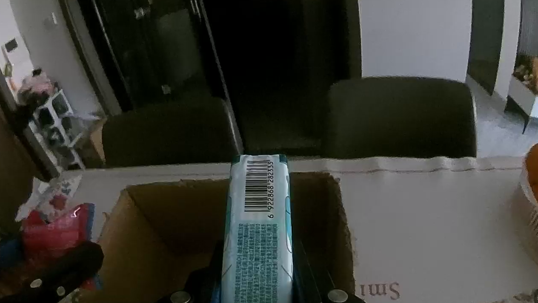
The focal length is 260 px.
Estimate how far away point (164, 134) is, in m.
0.555
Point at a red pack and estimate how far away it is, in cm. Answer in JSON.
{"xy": [53, 226], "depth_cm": 12.3}
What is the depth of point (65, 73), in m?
1.328
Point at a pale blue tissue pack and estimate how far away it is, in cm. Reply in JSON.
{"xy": [259, 239], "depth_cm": 9.6}
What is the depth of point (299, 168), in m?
0.479
